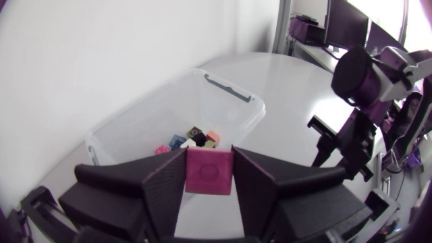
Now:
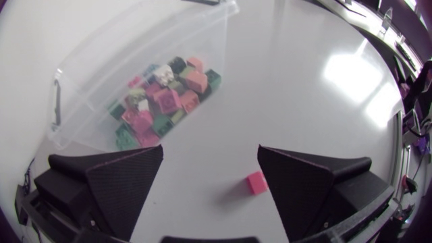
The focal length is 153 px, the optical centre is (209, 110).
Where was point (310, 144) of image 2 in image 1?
hidden
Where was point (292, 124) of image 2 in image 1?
hidden
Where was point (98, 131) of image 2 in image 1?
hidden
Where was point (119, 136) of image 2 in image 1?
hidden
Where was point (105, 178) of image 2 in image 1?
on the gripper
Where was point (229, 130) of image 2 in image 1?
hidden
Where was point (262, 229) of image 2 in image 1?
out of view
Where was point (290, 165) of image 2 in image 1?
on the gripper
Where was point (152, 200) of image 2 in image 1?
out of view
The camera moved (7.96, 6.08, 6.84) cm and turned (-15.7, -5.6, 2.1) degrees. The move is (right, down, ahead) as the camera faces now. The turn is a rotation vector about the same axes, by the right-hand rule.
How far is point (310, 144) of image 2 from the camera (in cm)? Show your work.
Same point in image 1: hidden, so can't triangulate
Depth by eye ≈ 22.7 cm
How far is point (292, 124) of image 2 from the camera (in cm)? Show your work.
Same point in image 1: hidden, so can't triangulate
Depth by eye ≈ 25.2 cm
